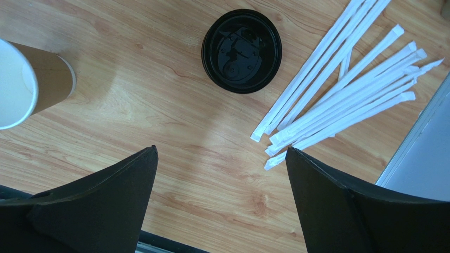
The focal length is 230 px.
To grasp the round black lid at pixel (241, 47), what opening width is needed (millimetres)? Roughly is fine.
Something like 92 mm.
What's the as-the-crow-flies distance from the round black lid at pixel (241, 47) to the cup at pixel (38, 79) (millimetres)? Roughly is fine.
Somewhere around 209 mm.
